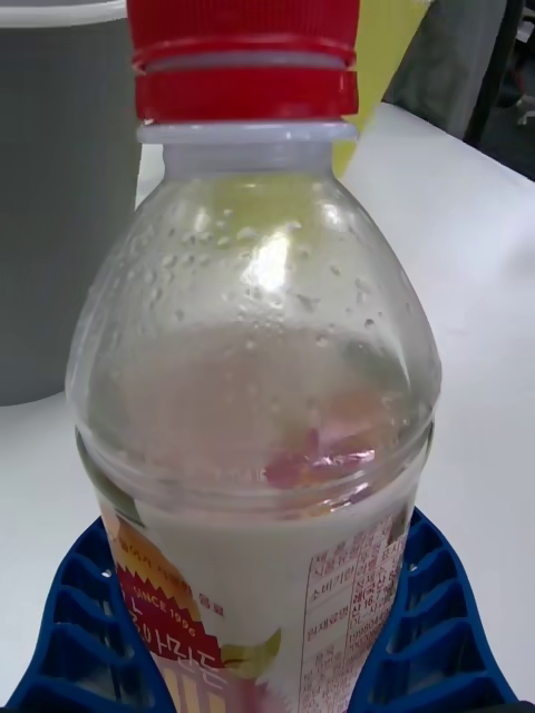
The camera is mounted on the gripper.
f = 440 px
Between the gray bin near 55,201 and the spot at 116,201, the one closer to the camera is the gray bin near 55,201.
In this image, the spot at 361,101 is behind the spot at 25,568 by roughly 10.5 cm.
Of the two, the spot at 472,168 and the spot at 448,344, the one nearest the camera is the spot at 448,344.
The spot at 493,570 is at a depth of 29.5 cm.
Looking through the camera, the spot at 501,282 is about 50.5 cm away.
